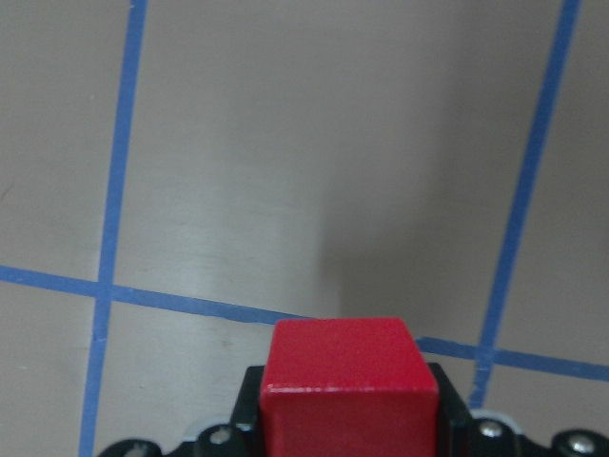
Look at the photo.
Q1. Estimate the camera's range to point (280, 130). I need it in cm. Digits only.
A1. 26.2

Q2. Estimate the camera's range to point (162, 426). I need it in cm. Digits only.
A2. 28.8

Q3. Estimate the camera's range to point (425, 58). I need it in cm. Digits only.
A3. 25.2

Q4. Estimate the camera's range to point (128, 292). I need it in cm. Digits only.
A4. 27.8

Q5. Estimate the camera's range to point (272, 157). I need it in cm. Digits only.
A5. 26.4

